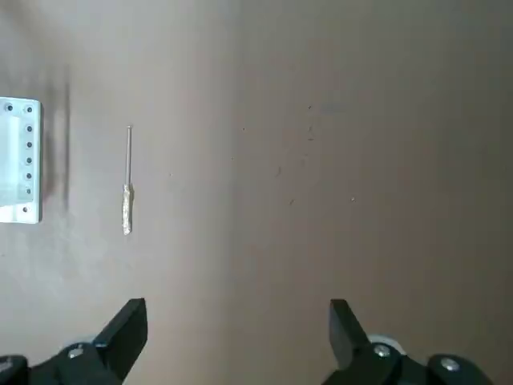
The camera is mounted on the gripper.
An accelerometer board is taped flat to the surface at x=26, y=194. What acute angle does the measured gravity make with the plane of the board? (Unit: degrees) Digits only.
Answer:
85
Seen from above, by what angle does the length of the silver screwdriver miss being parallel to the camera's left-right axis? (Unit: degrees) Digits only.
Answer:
88
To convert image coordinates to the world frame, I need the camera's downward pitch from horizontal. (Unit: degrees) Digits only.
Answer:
85
